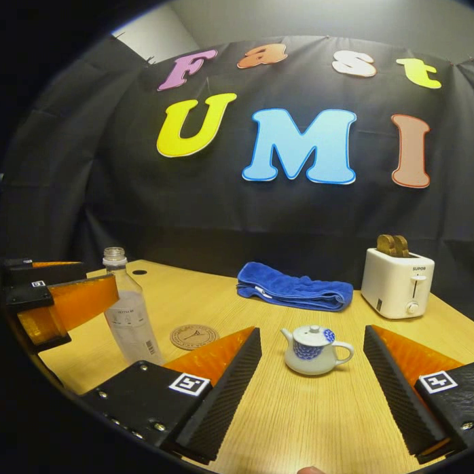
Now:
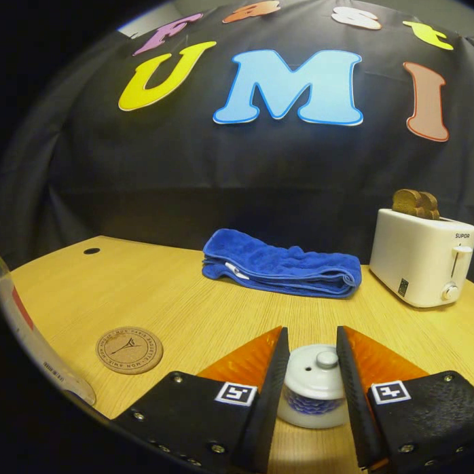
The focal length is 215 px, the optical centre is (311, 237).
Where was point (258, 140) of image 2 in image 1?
[277, 195]
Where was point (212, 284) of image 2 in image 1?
[246, 301]
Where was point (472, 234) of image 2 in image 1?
[428, 267]
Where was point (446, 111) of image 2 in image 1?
[428, 157]
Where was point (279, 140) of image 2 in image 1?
[292, 196]
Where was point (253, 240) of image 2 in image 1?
[274, 271]
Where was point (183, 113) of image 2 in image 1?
[216, 165]
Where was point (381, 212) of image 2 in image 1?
[368, 251]
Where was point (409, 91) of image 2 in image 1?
[395, 145]
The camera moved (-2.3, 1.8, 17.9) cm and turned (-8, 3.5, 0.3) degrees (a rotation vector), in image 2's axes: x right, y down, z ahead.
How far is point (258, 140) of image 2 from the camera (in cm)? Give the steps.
Match in image 1: (277, 195)
Lens distortion: too large to triangulate
Depth ≈ 44.0 cm
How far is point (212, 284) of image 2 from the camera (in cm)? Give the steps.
Match in image 1: (246, 301)
Lens distortion: too large to triangulate
Depth ≈ 35.0 cm
